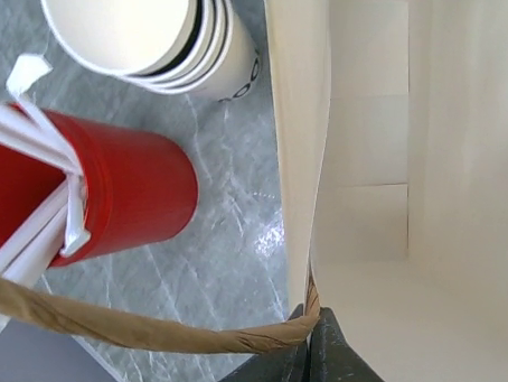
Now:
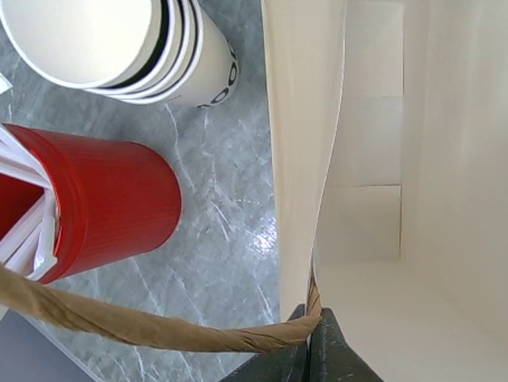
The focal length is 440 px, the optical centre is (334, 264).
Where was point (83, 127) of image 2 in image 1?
[105, 116]
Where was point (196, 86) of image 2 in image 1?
[221, 80]
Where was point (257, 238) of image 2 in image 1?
[271, 231]
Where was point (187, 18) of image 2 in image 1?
[219, 12]
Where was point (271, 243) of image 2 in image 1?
[283, 237]
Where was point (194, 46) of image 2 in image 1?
[223, 40]
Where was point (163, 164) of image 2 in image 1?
[182, 155]
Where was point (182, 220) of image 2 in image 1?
[198, 211]
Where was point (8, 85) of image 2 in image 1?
[49, 68]
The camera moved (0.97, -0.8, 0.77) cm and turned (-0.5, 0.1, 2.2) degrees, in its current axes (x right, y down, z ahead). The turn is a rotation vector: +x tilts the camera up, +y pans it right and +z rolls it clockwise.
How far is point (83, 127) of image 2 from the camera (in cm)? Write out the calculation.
In image 1: (105, 116)
Lens distortion: small
Without the rotation = (105, 116) rotated by (0.5, -0.1, -2.2) degrees = (98, 121)
Parallax in x = 98 − 83 = 15 px
Pixels from centre = 98 − 334 = -236 px
Depth = (focal length × move right − pixels from centre × move ahead) / parallax = (440 × 0.97 − (-236) × 0.77) / 15 = (426.8 − (-181.72)) / 15 = 608.52 / 15 = 40.6 cm
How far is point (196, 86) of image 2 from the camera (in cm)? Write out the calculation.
In image 1: (221, 80)
Lens distortion: small
Without the rotation = (221, 80) rotated by (0.5, -0.1, -2.2) degrees = (213, 80)
Parallax in x = 213 − 196 = 17 px
Pixels from centre = 213 − 334 = -121 px
Depth = (focal length × move right − pixels from centre × move ahead) / parallax = (440 × 0.97 − (-121) × 0.77) / 17 = (426.8 − (-93.17)) / 17 = 519.97 / 17 = 30.6 cm
